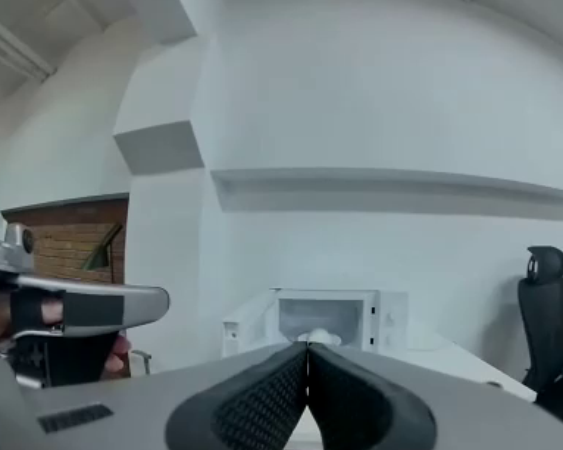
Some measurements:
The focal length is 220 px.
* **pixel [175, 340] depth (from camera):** 0.833 m
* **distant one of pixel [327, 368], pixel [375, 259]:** pixel [375, 259]
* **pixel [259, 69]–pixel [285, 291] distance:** 1.017 m
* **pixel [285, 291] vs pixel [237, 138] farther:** pixel [237, 138]
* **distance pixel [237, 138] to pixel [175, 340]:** 0.881 m
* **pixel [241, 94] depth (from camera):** 0.962 m
